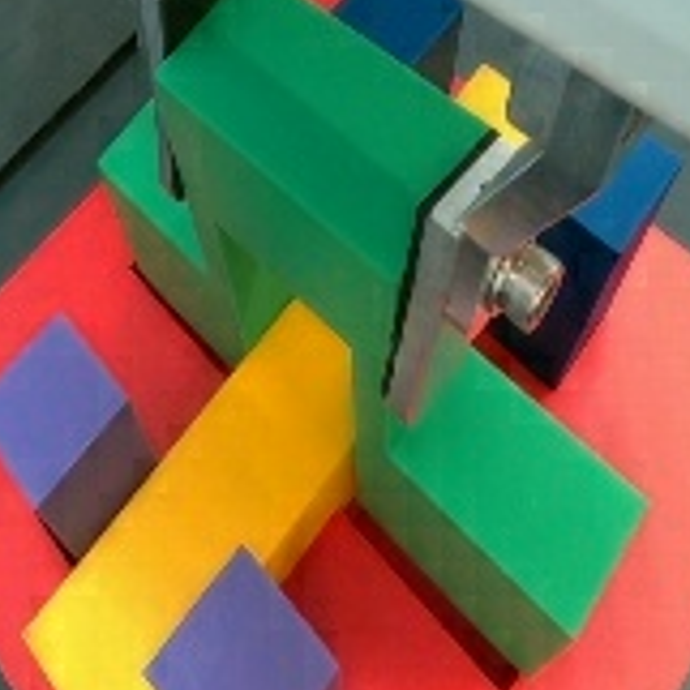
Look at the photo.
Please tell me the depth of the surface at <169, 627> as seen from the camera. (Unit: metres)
0.165
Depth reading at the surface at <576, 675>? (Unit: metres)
0.192
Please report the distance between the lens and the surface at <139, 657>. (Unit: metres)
0.162
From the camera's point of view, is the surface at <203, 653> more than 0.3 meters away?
No.
